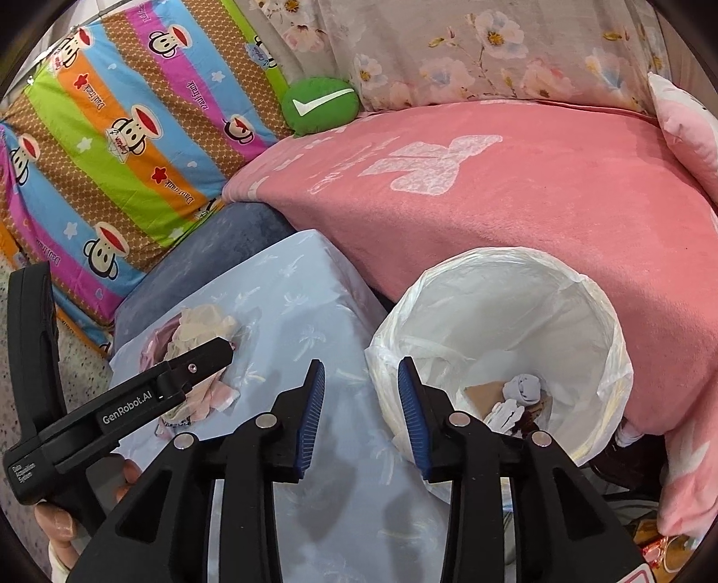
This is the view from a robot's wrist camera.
the white-lined bin @ (597, 295) distance to camera	8 in
the surface at (229, 311) z-depth	17 in
the surface at (297, 309)-the surface at (388, 502) closer to camera	the surface at (388, 502)
closest to lens, the surface at (403, 253) or the surface at (480, 457)	the surface at (480, 457)
distance camera to the surface at (380, 358)	10 in
the surface at (403, 253) to the white-lined bin @ (597, 295) straight line	12 in
camera-to-surface at (531, 263) distance	10 in
Euclidean distance the surface at (531, 263) to the surface at (297, 309)	12 in
